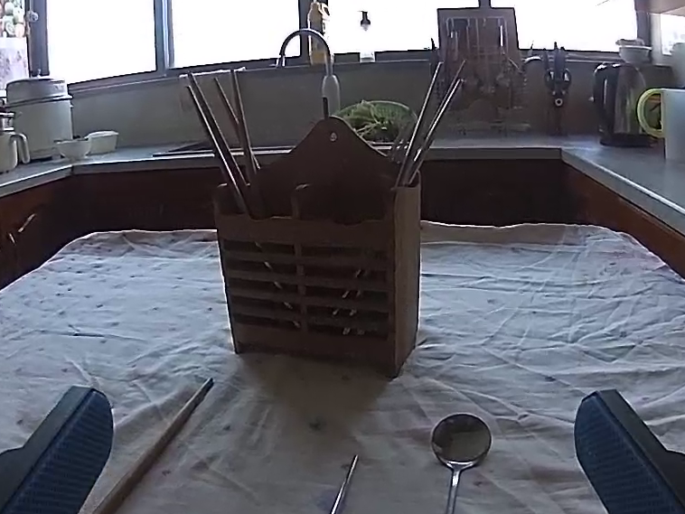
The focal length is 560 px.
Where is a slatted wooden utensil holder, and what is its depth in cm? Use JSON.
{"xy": [320, 280], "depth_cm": 40.8}
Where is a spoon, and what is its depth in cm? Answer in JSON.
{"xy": [461, 439], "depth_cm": 29.9}
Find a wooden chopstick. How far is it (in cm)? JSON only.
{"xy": [129, 480], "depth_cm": 28.0}
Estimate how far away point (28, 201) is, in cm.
140.0
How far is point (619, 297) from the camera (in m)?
0.50
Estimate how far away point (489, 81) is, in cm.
168.4
